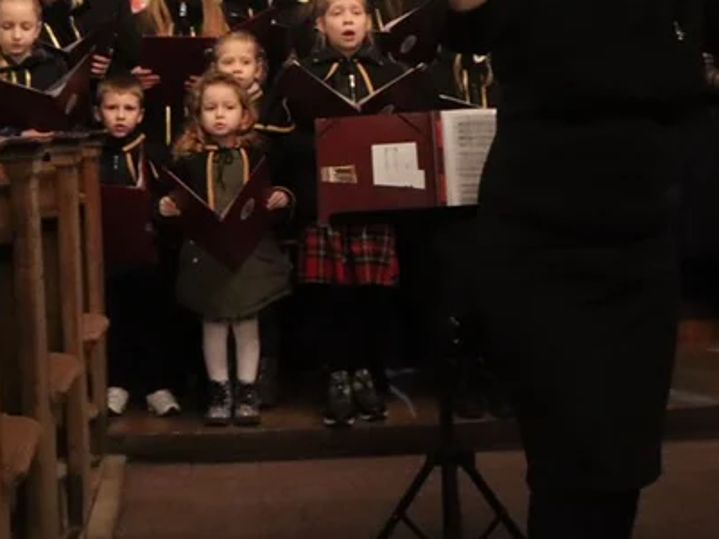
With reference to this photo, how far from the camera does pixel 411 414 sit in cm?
509

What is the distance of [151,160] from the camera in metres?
5.22

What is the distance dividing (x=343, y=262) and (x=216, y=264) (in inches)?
16.3

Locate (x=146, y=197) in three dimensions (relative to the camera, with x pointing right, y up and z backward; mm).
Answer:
(-692, 236, -5051)

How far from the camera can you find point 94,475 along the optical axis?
463 cm

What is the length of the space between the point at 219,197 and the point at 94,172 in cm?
41

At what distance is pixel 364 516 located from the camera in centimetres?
420

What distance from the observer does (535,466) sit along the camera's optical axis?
106 inches

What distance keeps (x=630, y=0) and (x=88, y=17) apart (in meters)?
3.79

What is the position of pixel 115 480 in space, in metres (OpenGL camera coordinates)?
(-0.71, -0.61, -4.61)

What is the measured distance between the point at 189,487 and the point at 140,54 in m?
1.53

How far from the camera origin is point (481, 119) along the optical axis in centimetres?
335

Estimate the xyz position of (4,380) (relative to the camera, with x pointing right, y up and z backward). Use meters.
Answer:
(-0.75, -0.23, -3.34)

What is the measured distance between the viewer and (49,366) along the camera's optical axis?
11.7 ft

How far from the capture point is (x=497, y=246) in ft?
8.63

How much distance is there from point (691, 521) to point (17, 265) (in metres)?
1.94

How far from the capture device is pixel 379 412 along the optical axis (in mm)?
4971
